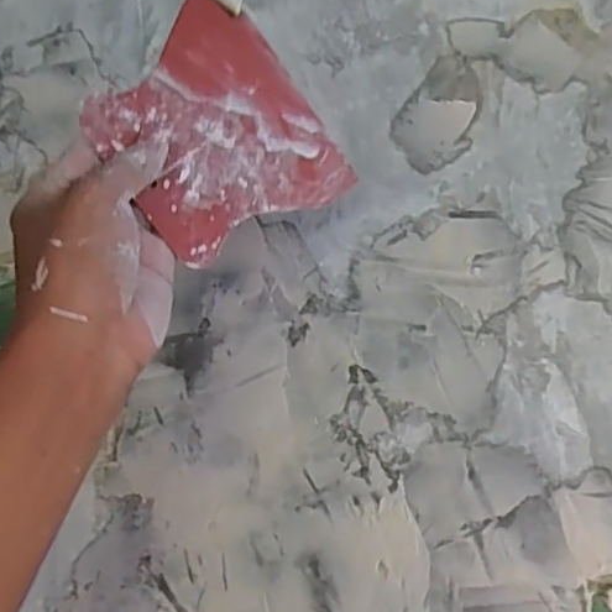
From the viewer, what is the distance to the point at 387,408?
1.317ft

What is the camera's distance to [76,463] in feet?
0.927

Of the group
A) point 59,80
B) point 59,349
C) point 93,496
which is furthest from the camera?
point 59,80

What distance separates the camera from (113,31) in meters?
0.525

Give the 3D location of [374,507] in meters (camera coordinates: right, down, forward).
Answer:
(0.038, 0.114, 0.390)

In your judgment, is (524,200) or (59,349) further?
(524,200)

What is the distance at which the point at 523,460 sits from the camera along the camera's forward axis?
0.373 metres

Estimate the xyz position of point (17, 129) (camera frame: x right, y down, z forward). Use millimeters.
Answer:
(-222, -136, 538)

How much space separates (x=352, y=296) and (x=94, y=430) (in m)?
0.189

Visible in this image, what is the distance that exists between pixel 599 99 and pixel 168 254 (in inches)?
10.36

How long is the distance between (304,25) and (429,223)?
0.168 metres

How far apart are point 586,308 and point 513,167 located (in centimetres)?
9.3

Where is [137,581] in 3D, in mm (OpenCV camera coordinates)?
(-102, 167, 420)

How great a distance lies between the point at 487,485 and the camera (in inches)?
14.75

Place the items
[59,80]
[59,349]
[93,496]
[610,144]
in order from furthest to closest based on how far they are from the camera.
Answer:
1. [59,80]
2. [93,496]
3. [610,144]
4. [59,349]

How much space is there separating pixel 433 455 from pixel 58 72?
0.401 m

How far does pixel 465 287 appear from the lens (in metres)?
0.403

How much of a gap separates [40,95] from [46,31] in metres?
0.056

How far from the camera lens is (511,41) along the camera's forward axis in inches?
16.90

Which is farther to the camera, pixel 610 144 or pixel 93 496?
pixel 93 496

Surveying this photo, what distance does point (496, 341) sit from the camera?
1.285 feet

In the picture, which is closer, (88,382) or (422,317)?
(88,382)

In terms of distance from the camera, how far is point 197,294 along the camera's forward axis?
0.451 m
